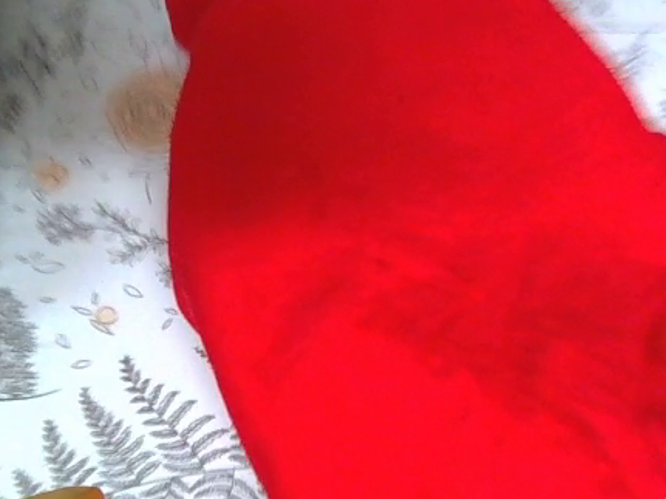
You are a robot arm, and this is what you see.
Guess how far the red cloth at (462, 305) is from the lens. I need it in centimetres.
25.3 centimetres
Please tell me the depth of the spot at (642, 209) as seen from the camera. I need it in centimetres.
27.9 centimetres
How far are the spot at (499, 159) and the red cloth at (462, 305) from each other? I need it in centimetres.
7.2 centimetres
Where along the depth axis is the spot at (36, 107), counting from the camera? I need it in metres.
0.274 metres
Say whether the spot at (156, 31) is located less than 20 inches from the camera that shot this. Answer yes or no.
yes
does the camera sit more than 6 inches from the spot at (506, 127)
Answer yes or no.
yes
